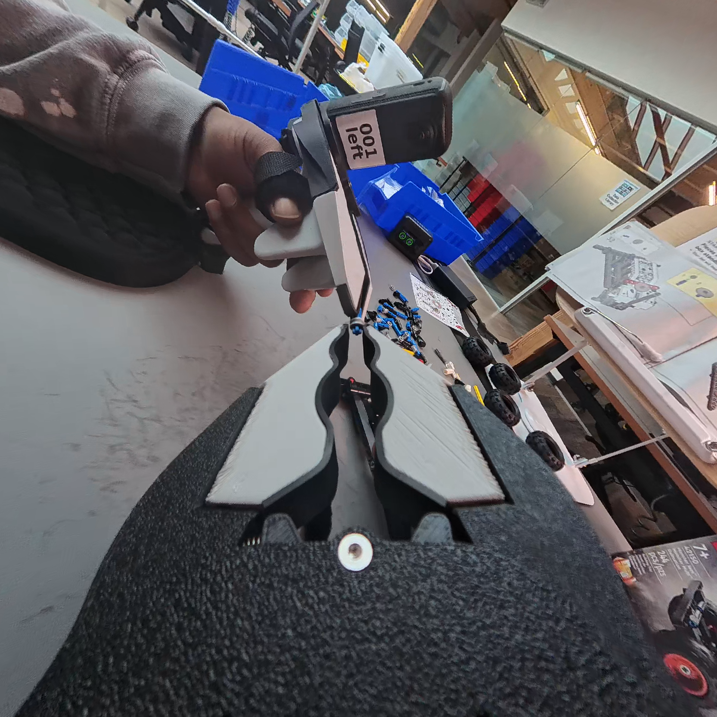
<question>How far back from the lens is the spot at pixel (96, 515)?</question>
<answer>130 millimeters</answer>
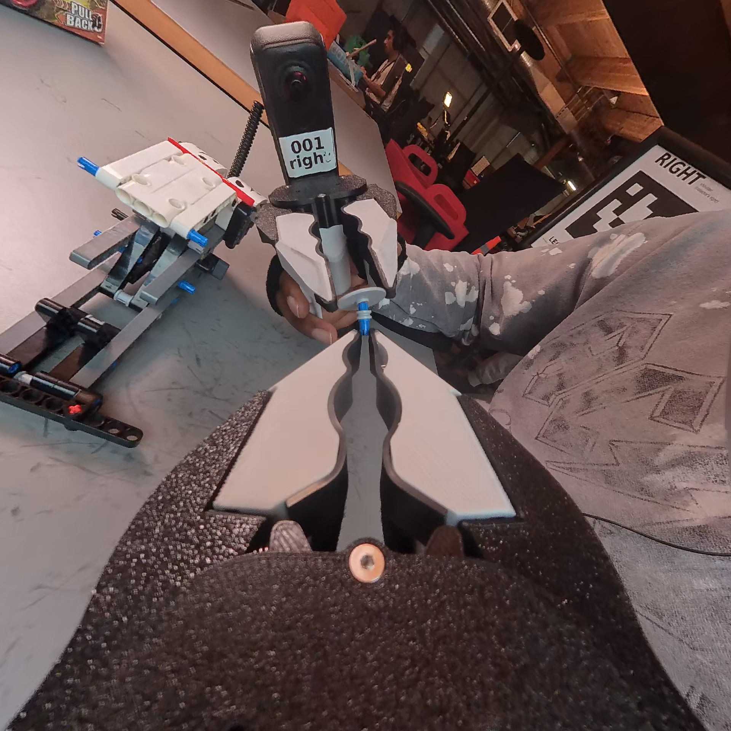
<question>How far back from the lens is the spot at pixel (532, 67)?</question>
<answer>4587 millimeters</answer>
